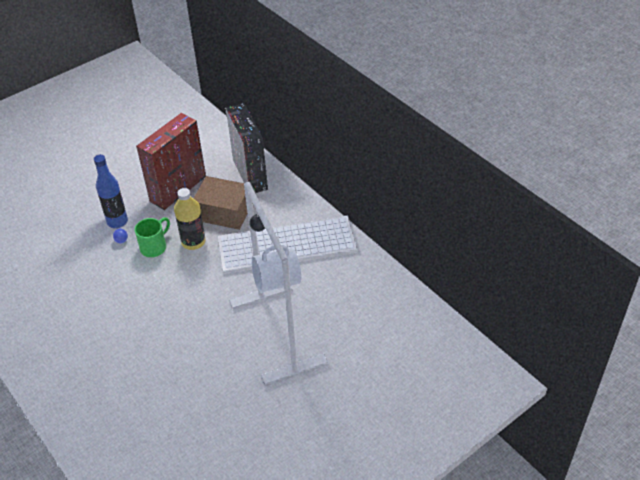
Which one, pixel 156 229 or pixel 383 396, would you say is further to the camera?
pixel 156 229

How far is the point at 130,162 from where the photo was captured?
257.2cm

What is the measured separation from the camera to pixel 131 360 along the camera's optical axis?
6.845ft

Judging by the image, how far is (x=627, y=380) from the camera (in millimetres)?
2900

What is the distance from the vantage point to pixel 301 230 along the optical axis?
2339 millimetres

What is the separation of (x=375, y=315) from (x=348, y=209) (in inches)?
29.41

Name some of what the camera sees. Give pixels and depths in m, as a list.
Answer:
- bottle [109,194]: 2.296 m
- mug [151,236]: 2.257 m

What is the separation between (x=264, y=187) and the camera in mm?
2462

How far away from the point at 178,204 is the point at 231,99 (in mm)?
1020

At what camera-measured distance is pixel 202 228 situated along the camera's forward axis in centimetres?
230.1

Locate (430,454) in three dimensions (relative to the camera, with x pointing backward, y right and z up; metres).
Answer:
(-1.893, 0.240, -0.466)

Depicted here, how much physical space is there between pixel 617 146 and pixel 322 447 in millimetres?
2340

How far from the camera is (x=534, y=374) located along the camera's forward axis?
243.2 centimetres

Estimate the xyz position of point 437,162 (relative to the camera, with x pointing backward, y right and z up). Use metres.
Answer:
(-2.307, 0.311, 0.205)

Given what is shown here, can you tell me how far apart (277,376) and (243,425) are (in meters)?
0.14

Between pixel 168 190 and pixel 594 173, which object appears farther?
pixel 594 173

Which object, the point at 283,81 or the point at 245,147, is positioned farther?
the point at 283,81

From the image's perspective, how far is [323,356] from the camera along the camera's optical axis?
206.3cm
